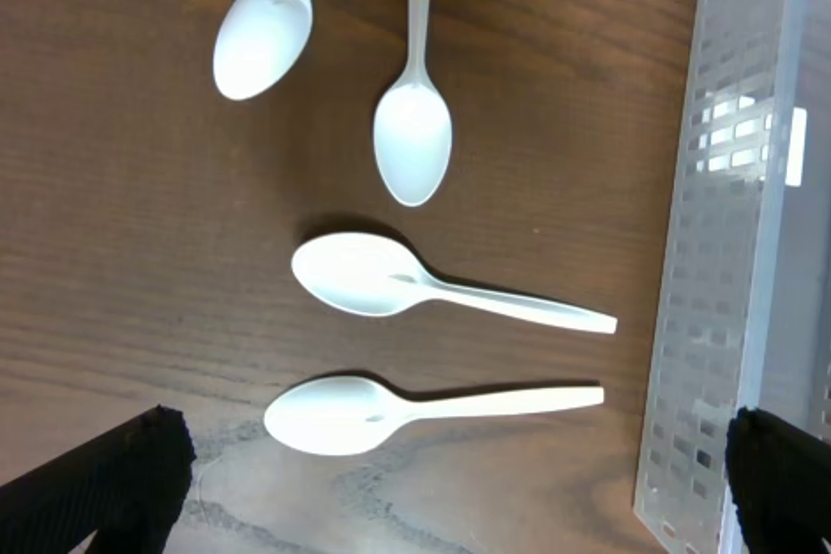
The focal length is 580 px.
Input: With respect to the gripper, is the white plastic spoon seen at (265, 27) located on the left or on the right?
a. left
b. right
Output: a
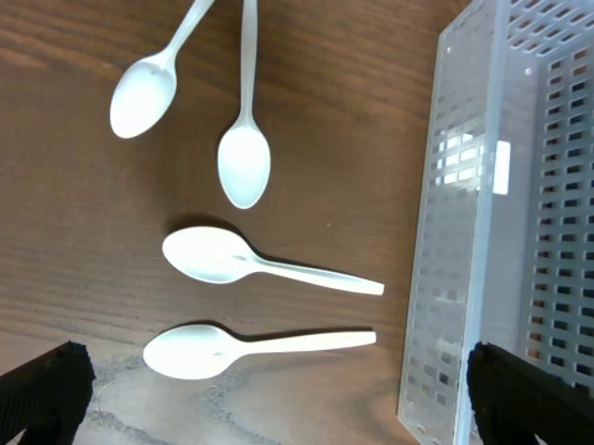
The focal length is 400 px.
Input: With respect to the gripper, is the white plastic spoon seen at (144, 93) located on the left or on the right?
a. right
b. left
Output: b
